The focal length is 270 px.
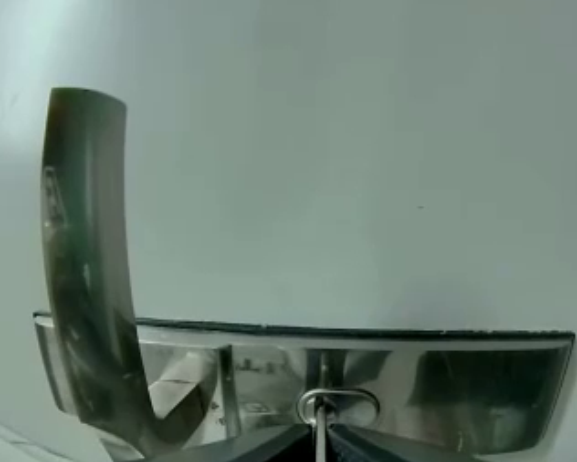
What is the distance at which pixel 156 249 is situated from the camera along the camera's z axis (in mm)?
123

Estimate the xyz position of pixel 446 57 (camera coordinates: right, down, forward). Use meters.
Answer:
(0.065, -0.079, 0.105)

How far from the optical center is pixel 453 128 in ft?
0.341

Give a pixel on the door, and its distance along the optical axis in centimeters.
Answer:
(431, 115), 10.6 centimeters

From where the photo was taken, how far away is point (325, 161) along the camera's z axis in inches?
4.36

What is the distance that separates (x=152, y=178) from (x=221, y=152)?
34 millimetres

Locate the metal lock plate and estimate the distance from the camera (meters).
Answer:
(486,389), 0.100 meters

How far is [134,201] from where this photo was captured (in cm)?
12.4

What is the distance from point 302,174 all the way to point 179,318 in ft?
0.285

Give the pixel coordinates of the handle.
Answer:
(81, 262)

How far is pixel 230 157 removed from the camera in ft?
0.384

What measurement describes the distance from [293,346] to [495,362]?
104 millimetres

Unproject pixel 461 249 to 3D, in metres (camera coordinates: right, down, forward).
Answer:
(0.072, 0.005, 0.104)

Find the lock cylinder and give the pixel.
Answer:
(338, 404)

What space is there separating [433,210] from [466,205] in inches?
0.61

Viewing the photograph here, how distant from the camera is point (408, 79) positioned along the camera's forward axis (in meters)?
0.107

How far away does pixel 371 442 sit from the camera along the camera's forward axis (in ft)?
0.233

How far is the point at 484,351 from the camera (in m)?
0.105
